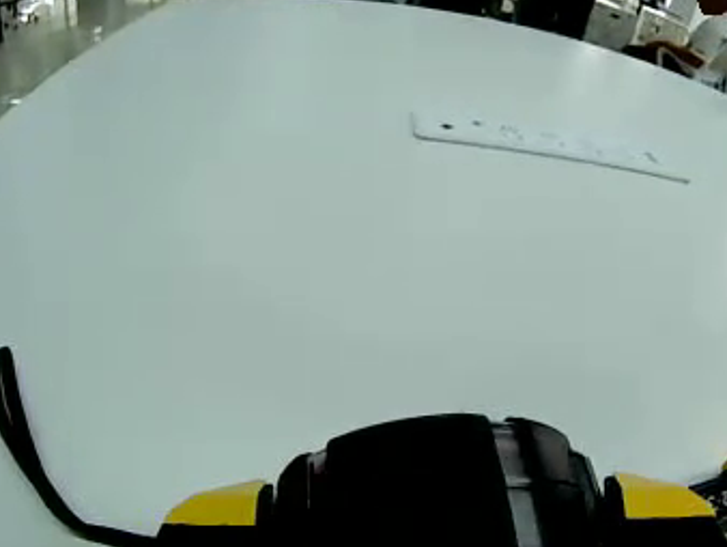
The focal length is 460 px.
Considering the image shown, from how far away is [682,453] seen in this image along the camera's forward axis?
0.169 meters

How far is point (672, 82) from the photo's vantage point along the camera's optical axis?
72.2 centimetres

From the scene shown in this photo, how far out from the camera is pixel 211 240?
25.1 cm

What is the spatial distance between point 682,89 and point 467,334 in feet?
2.789

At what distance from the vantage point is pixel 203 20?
58.6cm

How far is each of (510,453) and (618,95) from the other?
25.49 inches

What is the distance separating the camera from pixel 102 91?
1.274 feet

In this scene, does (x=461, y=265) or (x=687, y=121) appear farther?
(x=687, y=121)

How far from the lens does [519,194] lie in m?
0.314

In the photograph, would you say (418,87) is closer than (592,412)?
No

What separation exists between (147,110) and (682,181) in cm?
52.2

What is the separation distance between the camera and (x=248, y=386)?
0.616ft

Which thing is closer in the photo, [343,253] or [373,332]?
[373,332]

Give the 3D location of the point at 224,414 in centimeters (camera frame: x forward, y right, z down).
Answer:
(17.7, -5.9, 5.7)

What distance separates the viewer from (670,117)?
52.8 cm

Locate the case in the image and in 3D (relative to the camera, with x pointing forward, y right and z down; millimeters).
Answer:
[439, 526], at (71, 11, 45)

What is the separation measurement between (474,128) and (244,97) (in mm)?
211

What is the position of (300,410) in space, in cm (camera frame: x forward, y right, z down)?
(18.2, -2.8, 5.6)
